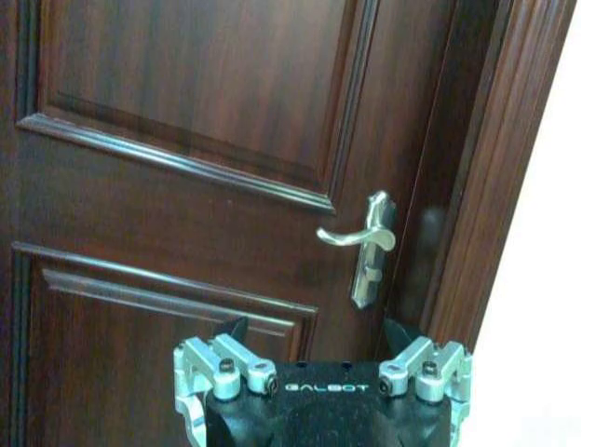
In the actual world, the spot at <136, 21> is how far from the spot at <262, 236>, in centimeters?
28.2 cm.

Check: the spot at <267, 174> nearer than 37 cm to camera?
No.

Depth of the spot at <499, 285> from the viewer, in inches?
17.3 in.

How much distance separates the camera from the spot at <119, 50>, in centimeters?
41.2 cm.

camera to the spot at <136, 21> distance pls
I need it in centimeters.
40.8 cm.

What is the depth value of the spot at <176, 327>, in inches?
19.4 in.

